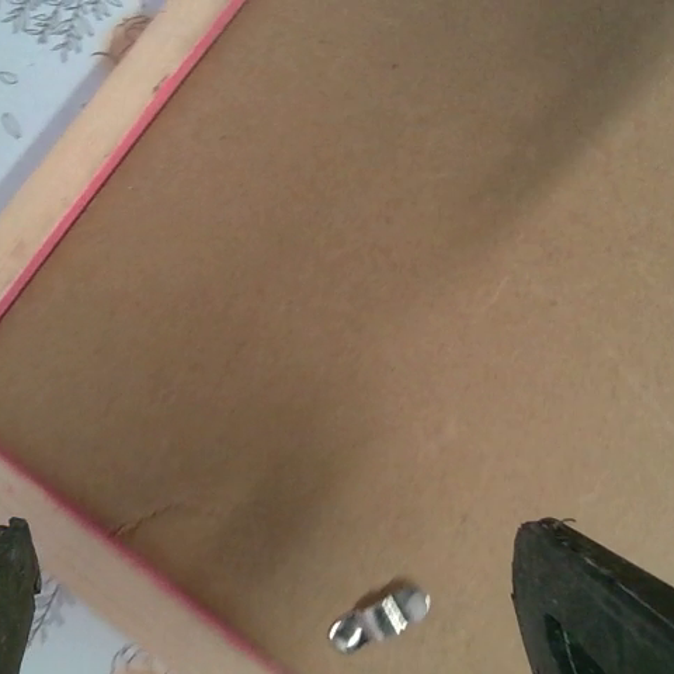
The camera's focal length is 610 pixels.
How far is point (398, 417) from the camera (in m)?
0.143
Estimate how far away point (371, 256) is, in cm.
14.9
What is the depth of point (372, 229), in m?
0.149
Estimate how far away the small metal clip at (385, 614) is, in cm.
13.5
